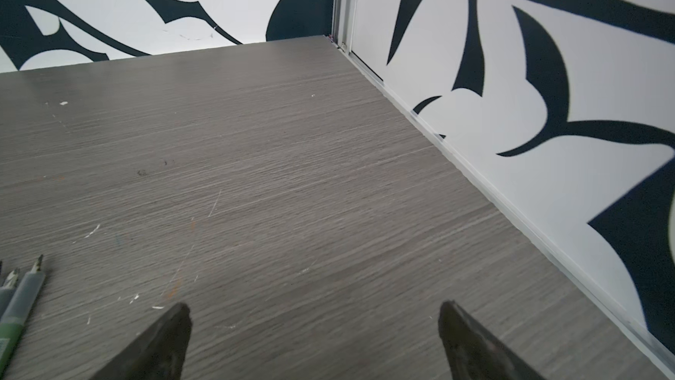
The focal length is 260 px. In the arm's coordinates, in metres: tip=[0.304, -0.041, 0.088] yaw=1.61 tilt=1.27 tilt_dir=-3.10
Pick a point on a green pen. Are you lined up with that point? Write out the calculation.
Green pen: at (36, 276)
Spot straight below the gripper: (317, 365)
Offset right in the image: about -0.189 m
Offset up in the image: about 0.047 m
Image right, in the arm's axes = (cos(yaw), sin(yaw)) = (cos(1.61), sin(1.61)) = (-0.039, 0.999)
Image up, in the arm's axes = (-sin(yaw), cos(yaw)) = (-0.999, -0.039)
Move = offset right * image right + offset up * image up = -0.189 * (-0.039, 0.999) + 0.047 * (-0.999, -0.039) = (-0.040, -0.191) m
Goal = tip + move = (0.304, -0.041) + (-0.040, -0.191) = (0.264, -0.232) m
Distance to move = sqrt((-0.040)^2 + (-0.191)^2) = 0.195 m
Lined up (within 0.02 m)? 0.195 >= 0.02, so no
